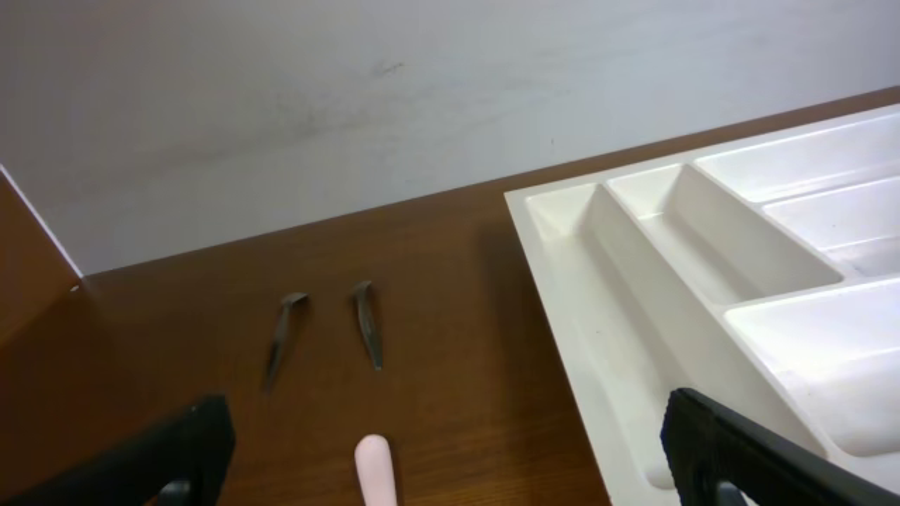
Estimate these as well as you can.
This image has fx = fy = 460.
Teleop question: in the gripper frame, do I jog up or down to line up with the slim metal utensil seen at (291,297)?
down
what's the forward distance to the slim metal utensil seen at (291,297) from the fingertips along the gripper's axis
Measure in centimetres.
33.1 cm
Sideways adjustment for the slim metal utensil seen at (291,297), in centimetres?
left: 16.5 cm
